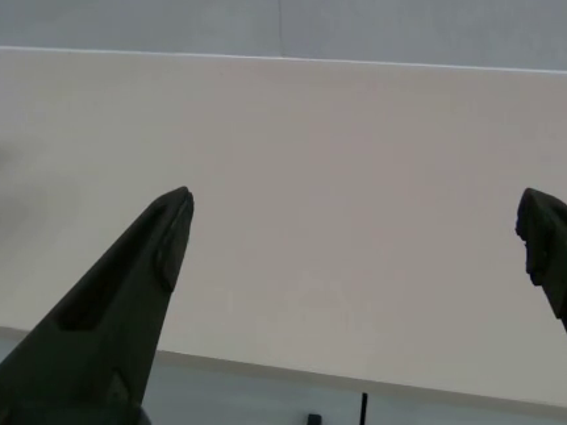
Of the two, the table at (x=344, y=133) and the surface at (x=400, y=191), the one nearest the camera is the surface at (x=400, y=191).
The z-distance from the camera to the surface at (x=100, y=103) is 55 centimetres.
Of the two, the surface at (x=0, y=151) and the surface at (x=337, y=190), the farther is the surface at (x=0, y=151).
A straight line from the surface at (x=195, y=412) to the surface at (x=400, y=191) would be 25 centimetres long.
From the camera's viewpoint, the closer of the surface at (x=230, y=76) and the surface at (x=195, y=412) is the surface at (x=195, y=412).
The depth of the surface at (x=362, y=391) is 28 centimetres.
